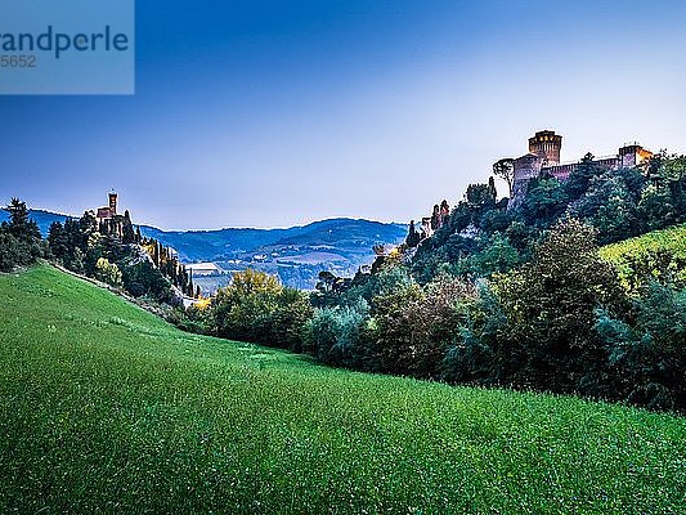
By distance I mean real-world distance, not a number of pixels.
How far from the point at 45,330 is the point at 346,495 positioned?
21695 mm

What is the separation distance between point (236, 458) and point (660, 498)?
19.9 feet

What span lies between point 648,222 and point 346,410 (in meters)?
57.9

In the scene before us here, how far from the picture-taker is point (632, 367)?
16.3 meters

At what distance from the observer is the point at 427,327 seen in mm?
27575

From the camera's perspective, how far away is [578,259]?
1979 centimetres

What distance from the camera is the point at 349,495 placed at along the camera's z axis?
7029mm

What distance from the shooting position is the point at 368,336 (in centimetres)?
3341

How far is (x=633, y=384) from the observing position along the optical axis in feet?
54.5

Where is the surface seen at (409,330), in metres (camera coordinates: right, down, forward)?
(3.77, 4.12, 29.52)

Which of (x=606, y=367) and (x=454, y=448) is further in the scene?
(x=606, y=367)

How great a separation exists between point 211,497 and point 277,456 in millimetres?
2154

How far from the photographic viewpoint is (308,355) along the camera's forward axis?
43.4 metres

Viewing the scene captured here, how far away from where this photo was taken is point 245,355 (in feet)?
118

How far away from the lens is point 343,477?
7.67 metres

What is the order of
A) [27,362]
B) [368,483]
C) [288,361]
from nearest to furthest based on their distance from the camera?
[368,483], [27,362], [288,361]

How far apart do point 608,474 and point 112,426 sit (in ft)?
27.5

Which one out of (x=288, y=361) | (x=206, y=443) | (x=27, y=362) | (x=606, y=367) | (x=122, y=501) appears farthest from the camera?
(x=288, y=361)

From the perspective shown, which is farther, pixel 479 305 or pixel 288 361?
pixel 288 361

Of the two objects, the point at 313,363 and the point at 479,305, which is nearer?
the point at 479,305

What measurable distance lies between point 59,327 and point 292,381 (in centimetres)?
1420

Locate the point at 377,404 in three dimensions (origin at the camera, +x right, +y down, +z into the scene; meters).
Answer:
(0.94, 4.01, 14.18)

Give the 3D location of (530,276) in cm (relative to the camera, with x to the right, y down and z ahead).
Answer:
(750, 75, 2103)
